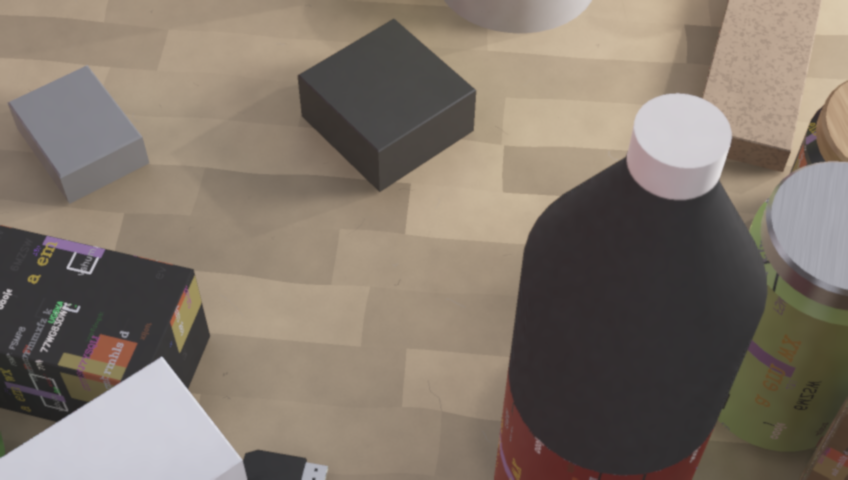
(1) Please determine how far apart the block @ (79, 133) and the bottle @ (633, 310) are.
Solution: 443 mm
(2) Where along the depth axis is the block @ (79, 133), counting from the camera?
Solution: 758 mm
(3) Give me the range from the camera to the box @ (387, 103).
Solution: 757 mm
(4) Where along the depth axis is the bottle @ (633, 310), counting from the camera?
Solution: 421 mm
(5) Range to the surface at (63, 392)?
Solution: 642 mm
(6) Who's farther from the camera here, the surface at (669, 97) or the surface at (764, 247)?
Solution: The surface at (764, 247)
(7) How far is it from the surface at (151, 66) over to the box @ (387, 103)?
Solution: 173 mm
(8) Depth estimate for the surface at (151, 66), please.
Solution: 826 mm
